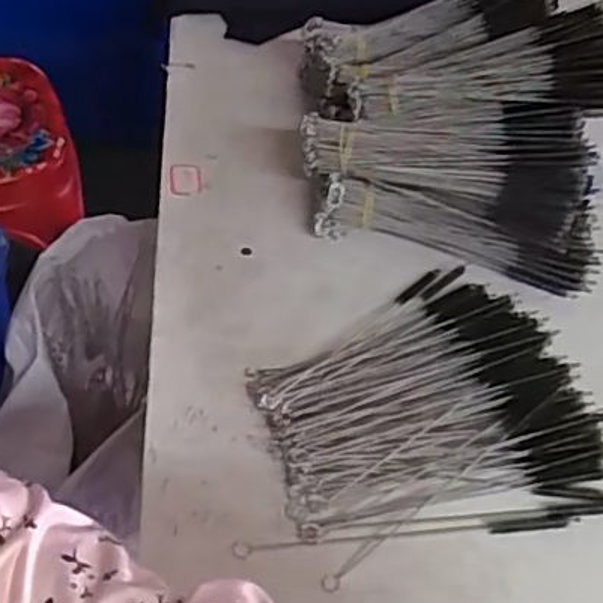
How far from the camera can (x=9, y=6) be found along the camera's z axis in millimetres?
1571

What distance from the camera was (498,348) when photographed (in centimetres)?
55.2

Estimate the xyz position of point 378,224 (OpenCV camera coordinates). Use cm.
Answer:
(5.7, -5.8, 63.6)

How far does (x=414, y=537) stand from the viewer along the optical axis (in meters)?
0.476

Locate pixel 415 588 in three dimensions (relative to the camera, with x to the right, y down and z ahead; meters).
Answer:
(0.060, 0.153, 0.456)

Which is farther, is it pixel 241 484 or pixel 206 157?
pixel 206 157

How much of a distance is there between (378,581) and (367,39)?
18.20 inches

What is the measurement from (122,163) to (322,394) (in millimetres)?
1302

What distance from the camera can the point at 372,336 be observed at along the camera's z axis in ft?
1.863

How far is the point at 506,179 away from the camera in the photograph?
0.586 meters

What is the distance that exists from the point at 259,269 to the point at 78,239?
0.997 ft

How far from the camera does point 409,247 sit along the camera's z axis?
2.086ft

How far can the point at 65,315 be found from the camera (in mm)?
871

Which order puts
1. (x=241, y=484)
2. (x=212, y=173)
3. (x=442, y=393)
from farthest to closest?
(x=212, y=173)
(x=442, y=393)
(x=241, y=484)

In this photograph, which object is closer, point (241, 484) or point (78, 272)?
point (241, 484)

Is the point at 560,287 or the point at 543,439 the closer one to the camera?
the point at 543,439

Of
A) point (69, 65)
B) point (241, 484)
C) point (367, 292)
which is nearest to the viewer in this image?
point (241, 484)

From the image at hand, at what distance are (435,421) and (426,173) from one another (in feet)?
0.619

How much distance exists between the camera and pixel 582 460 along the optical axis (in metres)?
0.514

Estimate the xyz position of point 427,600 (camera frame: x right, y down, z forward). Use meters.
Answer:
(0.066, 0.158, 0.451)

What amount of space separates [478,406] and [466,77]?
251 millimetres

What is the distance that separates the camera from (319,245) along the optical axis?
63.4cm

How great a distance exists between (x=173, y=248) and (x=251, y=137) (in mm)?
168
